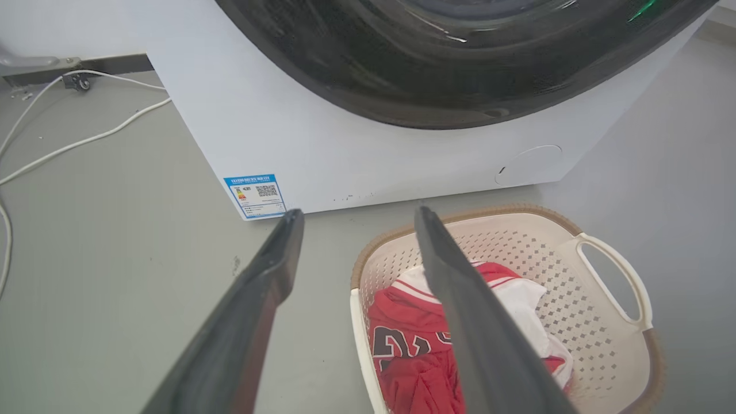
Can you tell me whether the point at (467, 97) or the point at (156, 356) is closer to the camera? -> The point at (467, 97), by the look of it.
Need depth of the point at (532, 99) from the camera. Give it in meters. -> Somewhere near 0.327m.
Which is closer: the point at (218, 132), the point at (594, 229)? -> The point at (218, 132).
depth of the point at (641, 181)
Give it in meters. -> Approximately 0.609m.
